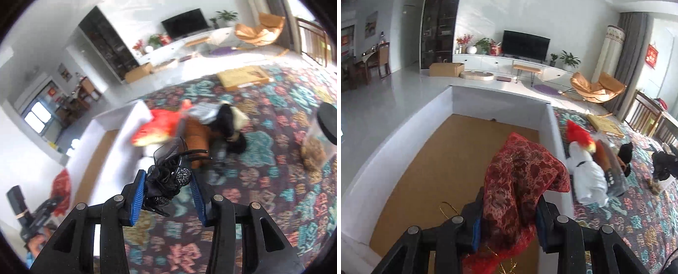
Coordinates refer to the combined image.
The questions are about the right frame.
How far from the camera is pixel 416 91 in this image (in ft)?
6.467

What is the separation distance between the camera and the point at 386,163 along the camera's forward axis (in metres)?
0.206

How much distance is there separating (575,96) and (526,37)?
1411 millimetres

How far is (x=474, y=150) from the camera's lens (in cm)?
36.5

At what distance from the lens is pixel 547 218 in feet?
0.251

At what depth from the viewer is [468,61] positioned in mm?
2587

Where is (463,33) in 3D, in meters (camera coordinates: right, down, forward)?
(-0.879, -2.053, 2.369)

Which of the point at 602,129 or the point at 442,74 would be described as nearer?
the point at 602,129

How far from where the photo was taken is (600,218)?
0.256 m

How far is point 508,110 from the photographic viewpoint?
449 mm

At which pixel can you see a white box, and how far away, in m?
(384, 160), 0.200 m

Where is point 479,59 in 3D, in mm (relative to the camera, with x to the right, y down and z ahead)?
(-559, -1474, 2565)

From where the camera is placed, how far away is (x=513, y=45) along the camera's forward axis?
249.8 centimetres

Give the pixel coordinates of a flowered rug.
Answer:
[637, 219]

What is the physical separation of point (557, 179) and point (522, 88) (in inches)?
96.01

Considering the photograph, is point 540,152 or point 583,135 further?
point 583,135

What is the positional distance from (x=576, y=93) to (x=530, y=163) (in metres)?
2.725

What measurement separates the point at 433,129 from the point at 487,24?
291.8cm

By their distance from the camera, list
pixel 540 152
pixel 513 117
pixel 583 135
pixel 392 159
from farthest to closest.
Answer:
pixel 513 117 → pixel 583 135 → pixel 392 159 → pixel 540 152
